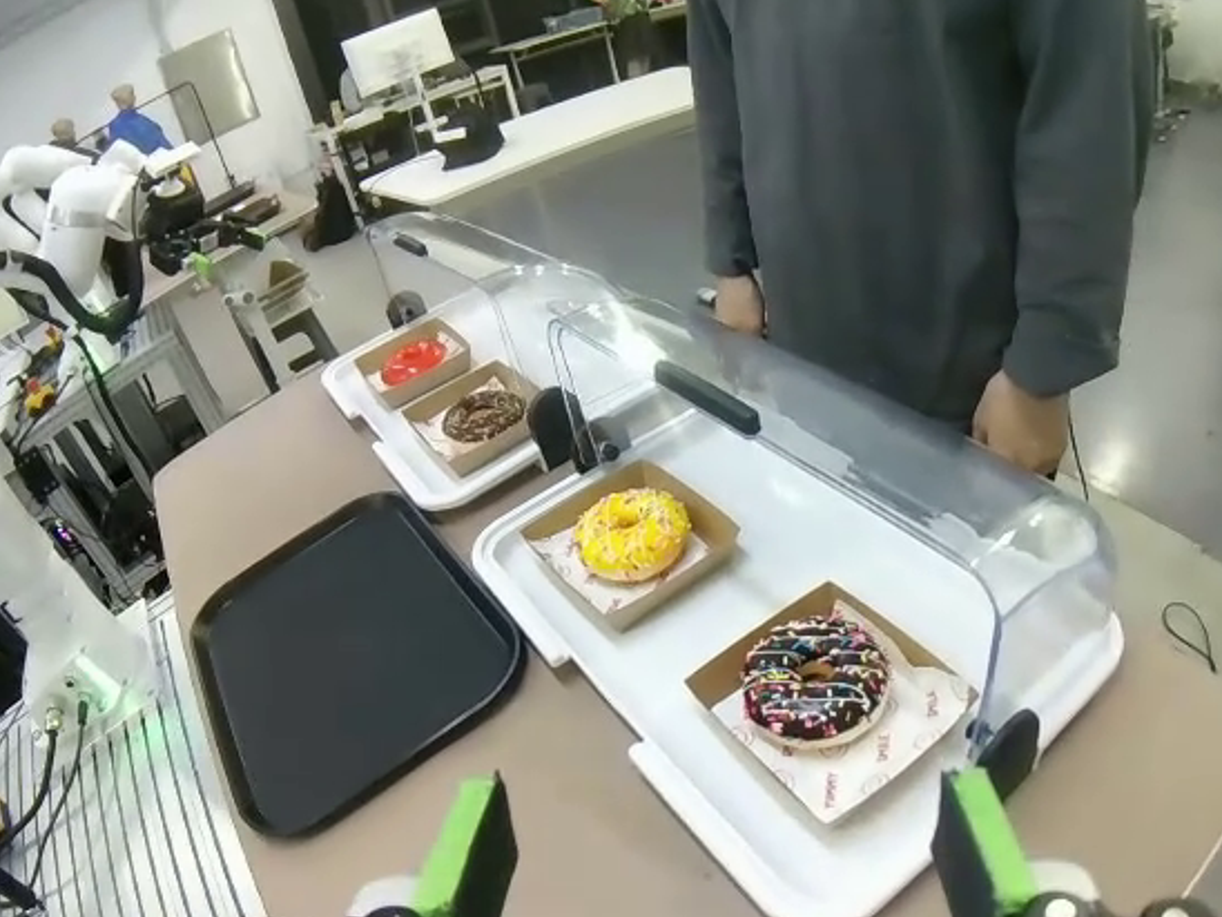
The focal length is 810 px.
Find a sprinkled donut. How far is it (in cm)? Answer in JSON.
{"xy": [817, 674], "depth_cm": 50.2}
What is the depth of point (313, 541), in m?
0.767
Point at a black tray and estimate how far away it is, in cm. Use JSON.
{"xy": [357, 648], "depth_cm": 64.6}
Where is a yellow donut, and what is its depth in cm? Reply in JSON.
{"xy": [629, 536], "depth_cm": 62.3}
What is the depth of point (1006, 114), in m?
0.539
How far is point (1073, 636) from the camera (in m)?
0.434
